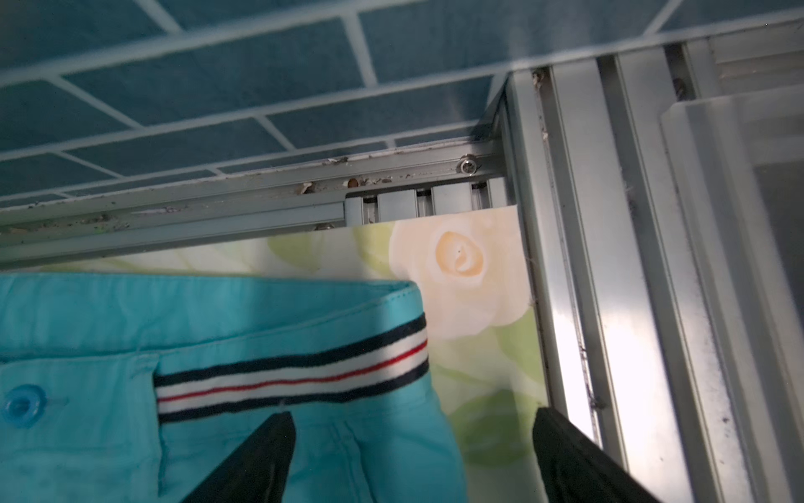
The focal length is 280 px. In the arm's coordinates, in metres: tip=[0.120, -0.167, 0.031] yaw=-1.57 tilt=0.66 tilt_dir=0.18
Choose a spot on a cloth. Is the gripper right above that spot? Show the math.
Cloth: pixel (163, 362)
Where the gripper would land: (413, 399)
Gap right in the image: about -0.120 m
Gap up in the image: about 0.010 m
Image right, in the arm's axes = (cos(yaw), sin(yaw)) = (cos(-1.57), sin(-1.57)) = (0.001, -1.000)
Image up, in the arm's axes = (-sin(yaw), cos(yaw)) = (1.000, 0.001)
Move = gap right * image right + gap up * image up = -0.120 * (0.001, -1.000) + 0.010 * (1.000, 0.001) = (0.010, 0.120) m
Goal = tip + move = (0.120, -0.167) + (0.010, 0.120) = (0.130, -0.047) m
Distance to move = sqrt(0.010^2 + 0.120^2) = 0.120 m
Lined up (within 0.02 m)? 0.120 >= 0.02, so no
